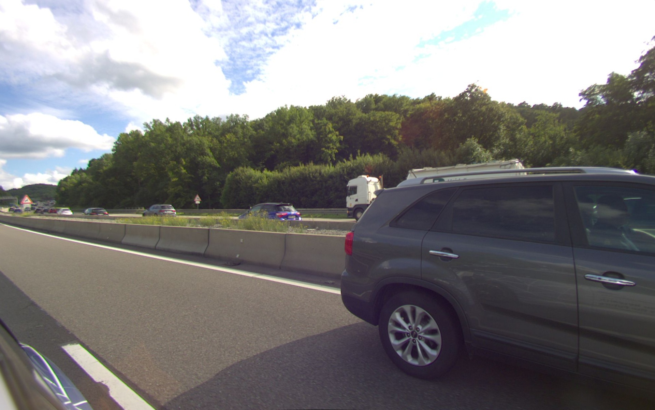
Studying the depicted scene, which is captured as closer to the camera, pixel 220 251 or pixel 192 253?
pixel 220 251

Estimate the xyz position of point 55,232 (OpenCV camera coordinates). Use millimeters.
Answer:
(-18407, 1926, 23448)

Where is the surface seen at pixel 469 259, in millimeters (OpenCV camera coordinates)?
(1146, 418, 2651)

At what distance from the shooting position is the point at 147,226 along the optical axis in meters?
15.7

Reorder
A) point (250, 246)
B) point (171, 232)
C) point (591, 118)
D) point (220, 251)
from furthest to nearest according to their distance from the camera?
point (591, 118) → point (171, 232) → point (220, 251) → point (250, 246)

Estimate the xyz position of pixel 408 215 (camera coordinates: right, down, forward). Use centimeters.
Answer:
(79, 10, 309)

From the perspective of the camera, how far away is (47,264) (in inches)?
384

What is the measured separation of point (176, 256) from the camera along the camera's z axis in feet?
36.7

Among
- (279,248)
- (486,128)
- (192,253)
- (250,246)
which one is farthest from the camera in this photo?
(486,128)

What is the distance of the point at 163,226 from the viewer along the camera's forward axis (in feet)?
45.7

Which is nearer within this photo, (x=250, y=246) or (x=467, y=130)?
(x=250, y=246)

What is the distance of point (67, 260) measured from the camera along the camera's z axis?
10506 mm

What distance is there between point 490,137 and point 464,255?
153ft

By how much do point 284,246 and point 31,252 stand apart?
1136cm

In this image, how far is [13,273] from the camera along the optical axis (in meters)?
8.44

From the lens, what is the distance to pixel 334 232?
3.59 metres

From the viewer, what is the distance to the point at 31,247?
14.9m

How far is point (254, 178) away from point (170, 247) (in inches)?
1898

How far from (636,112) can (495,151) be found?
1709 centimetres

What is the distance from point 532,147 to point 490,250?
45.7m

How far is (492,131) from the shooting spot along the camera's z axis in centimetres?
4121

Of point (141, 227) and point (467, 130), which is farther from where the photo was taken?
point (467, 130)

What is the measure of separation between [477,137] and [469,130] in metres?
1.77
